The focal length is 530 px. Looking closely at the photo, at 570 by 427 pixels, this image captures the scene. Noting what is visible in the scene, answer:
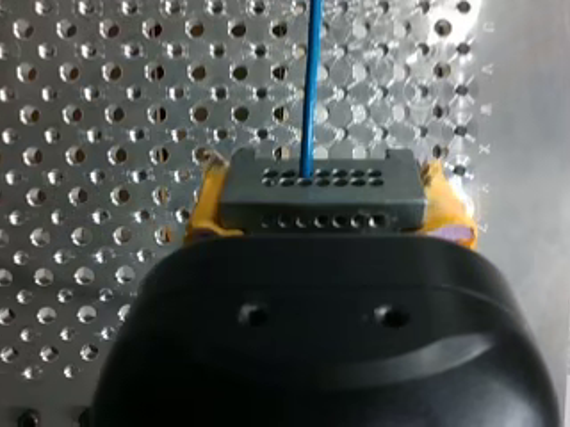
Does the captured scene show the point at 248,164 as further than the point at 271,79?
No

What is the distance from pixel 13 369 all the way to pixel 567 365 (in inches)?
11.41

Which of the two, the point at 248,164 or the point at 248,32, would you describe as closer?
the point at 248,164

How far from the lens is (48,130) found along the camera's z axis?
0.26 meters

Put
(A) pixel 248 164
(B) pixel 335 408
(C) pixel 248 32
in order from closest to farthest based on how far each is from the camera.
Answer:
1. (B) pixel 335 408
2. (A) pixel 248 164
3. (C) pixel 248 32

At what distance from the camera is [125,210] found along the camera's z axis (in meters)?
0.27

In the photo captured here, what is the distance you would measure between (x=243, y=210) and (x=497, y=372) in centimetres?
6.1

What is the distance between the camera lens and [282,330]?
69 millimetres

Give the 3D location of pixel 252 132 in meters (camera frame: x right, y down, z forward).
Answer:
(-0.016, -0.040, 0.265)

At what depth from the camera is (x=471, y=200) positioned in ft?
0.89

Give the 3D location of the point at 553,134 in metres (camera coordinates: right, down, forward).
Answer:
(0.136, -0.040, 0.268)

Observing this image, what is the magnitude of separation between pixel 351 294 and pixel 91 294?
228 mm

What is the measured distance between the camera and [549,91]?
265 mm

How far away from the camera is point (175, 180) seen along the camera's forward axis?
267mm

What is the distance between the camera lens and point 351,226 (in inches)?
4.37

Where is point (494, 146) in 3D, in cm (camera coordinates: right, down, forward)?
(10.6, -3.4, 26.8)

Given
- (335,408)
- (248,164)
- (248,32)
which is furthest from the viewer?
(248,32)

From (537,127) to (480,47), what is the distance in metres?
0.05

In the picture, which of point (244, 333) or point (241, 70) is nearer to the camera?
point (244, 333)

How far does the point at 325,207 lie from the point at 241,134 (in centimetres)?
16.3

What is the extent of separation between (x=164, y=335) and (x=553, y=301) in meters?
0.26

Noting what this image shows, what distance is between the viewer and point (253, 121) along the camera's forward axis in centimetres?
26.4

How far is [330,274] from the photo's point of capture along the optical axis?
0.254 feet
